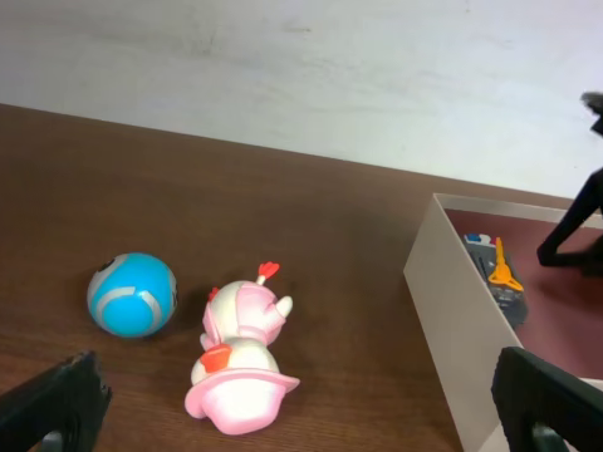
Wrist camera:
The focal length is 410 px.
**the blue ball near 132,293 how wide
(a) 2.6 centimeters
(b) 5.6 centimeters
(c) 8.1 centimeters
(d) 3.8 centimeters**
b

**Let me know the depth of the blue ball near 132,293.
(a) 26.4 centimeters
(b) 13.8 centimeters**
a

